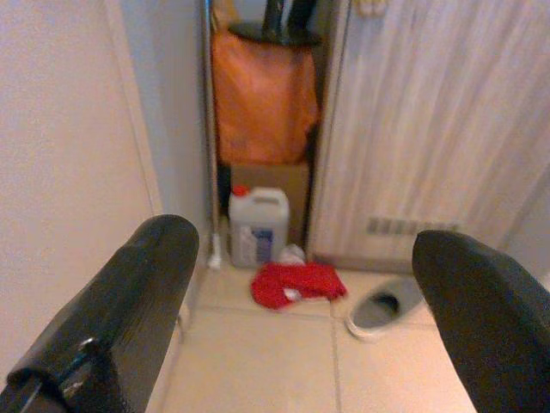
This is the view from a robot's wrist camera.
1. Point to the white jug, then give the depth in centimetres.
[258, 225], 95.3 centimeters
2. Check whether the camera can see a red cloth. Yes or no?
yes
